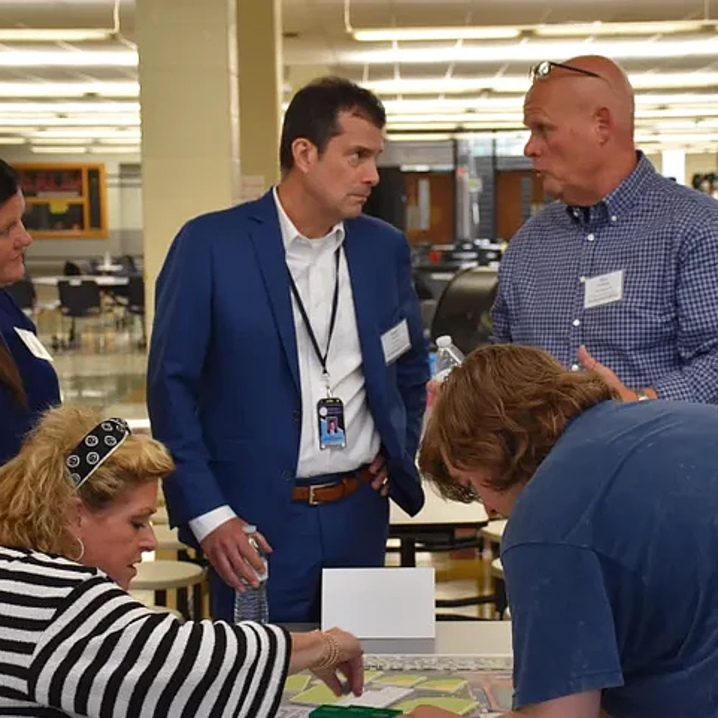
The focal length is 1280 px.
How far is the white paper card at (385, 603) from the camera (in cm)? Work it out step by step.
Endpoints: (320, 603), (434, 601)
Physical size ≈ 19.5 cm
Apparent size = √((434 − 320)² + (603 − 601)²) = 114 px
Depth = focal length × physical size / apparent size = 1280 × 19.5 / 114 = 218.9 cm
